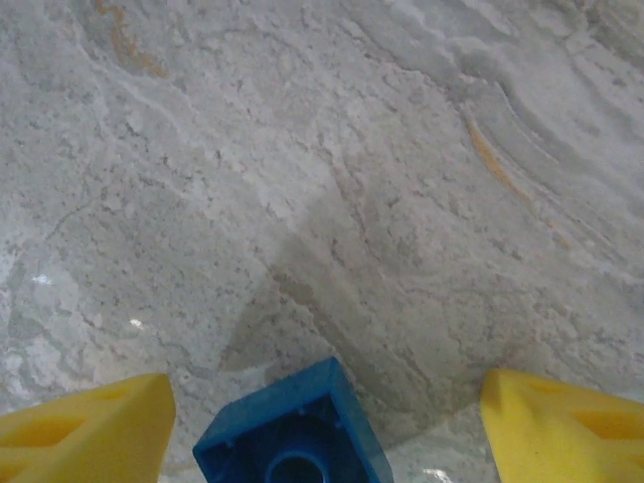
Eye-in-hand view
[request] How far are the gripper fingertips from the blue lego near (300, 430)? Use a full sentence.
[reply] Measured from the fingertips, the blue lego near (300, 430) is 0.016m away.
